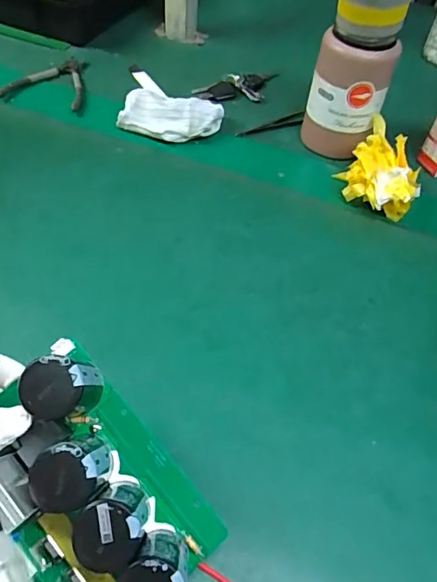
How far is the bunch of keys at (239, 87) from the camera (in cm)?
68.6
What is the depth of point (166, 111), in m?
0.59
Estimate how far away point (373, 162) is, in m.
0.51
